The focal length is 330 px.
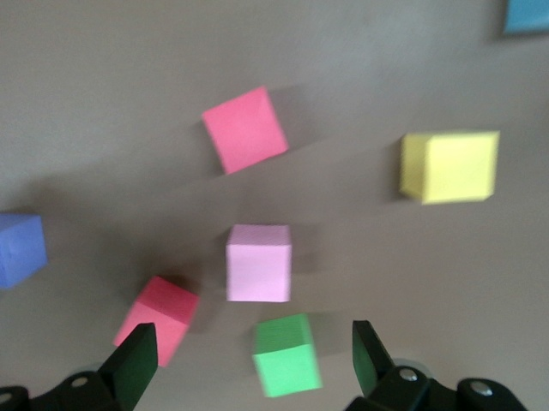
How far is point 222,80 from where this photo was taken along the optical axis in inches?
13.27

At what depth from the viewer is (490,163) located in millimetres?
305

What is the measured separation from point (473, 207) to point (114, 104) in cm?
40.9

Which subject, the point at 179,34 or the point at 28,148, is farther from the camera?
the point at 28,148

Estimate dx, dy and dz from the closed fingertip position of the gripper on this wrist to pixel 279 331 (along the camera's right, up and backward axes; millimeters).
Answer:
(14, -87, -224)

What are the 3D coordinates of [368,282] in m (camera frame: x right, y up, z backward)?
(0.111, -0.092, -0.401)

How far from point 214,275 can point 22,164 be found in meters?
0.240

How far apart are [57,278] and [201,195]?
0.665 ft

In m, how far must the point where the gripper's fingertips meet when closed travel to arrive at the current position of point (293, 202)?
0.221

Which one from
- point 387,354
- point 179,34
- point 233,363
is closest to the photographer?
point 387,354

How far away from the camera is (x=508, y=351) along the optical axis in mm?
432

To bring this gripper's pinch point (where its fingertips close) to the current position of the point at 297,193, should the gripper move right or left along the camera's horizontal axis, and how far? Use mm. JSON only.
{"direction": "right", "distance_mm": 34}

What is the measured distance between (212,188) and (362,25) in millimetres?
227

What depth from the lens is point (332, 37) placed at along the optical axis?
327mm

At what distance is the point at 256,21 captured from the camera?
0.323m

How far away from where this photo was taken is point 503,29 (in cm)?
32.8

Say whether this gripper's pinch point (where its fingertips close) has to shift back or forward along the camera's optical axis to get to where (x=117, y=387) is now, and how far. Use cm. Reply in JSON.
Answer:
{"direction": "back", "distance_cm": 5.0}

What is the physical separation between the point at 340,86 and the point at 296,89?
0.046 metres

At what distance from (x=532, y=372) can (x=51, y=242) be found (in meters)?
0.628

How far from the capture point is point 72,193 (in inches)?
14.35

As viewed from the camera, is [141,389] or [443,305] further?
[443,305]

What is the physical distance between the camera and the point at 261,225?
1.240 ft

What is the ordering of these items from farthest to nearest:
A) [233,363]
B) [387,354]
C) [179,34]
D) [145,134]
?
1. [233,363]
2. [145,134]
3. [179,34]
4. [387,354]

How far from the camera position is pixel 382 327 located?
1.372ft

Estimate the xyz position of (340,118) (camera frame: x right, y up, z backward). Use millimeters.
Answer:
(67, 93, -349)

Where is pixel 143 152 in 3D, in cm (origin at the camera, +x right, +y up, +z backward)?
(-14.3, 5.8, -35.5)
